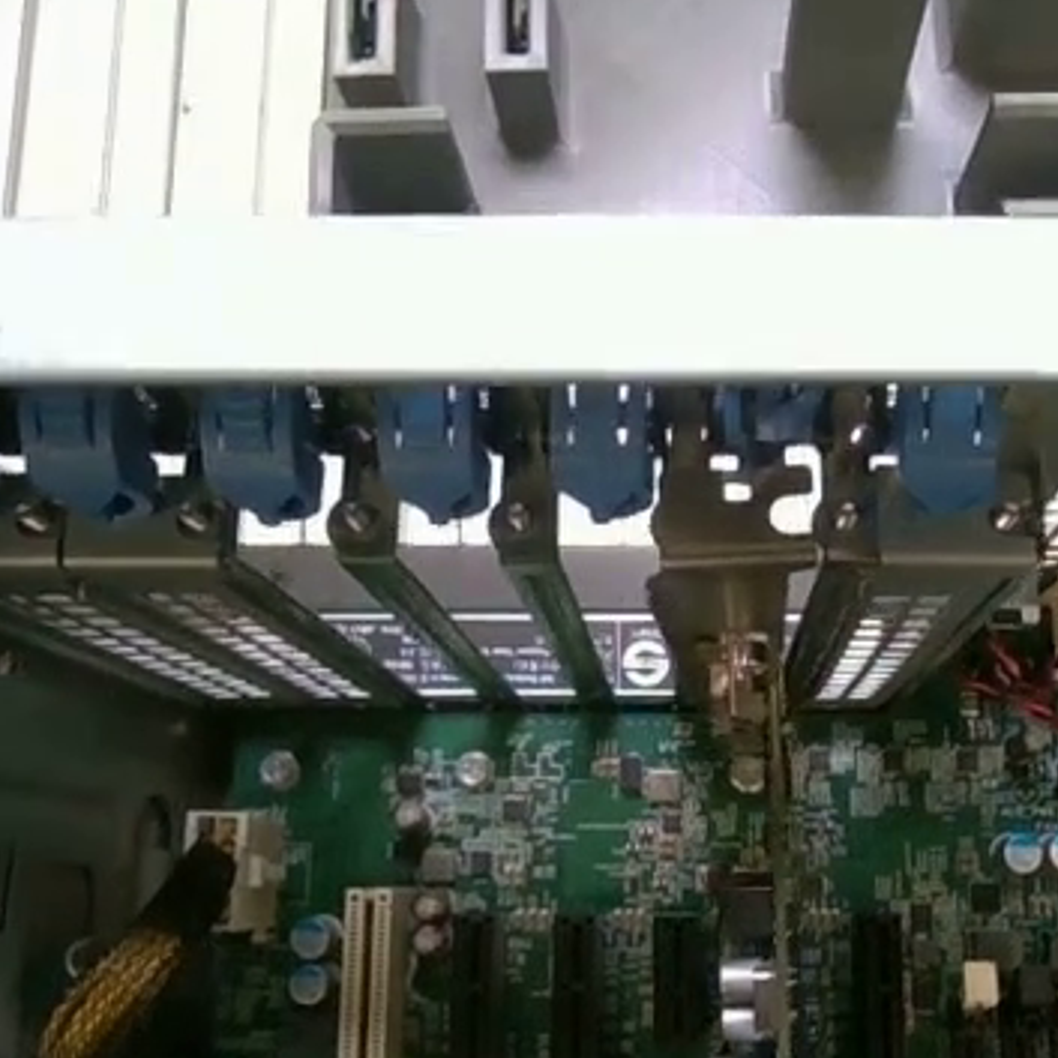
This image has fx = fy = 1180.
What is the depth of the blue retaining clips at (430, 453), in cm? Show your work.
Physical span ≈ 1.2 cm
Endpoints: (382, 456), (487, 451)
Span in the image = sqrt((487 - 382)^2 + (456 - 451)^2) = 105 px
Distance = focal length * physical span / span in the image = 1180 * 1.2 / 105 = 13.5 cm
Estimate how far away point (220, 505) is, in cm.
14.7
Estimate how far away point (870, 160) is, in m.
0.30
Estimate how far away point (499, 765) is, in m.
0.25
